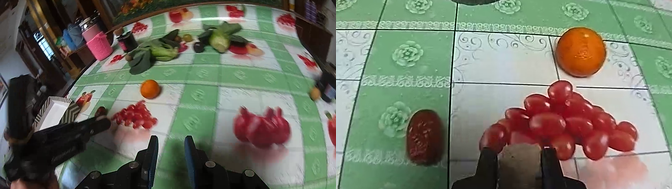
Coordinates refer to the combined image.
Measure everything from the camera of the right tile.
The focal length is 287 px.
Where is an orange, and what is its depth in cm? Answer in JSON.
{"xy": [581, 52], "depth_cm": 17.3}
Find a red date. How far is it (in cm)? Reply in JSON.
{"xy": [424, 135], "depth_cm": 13.1}
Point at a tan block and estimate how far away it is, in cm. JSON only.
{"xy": [519, 174], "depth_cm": 11.4}
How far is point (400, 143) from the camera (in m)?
0.142
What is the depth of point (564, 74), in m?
0.188
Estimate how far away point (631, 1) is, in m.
0.265
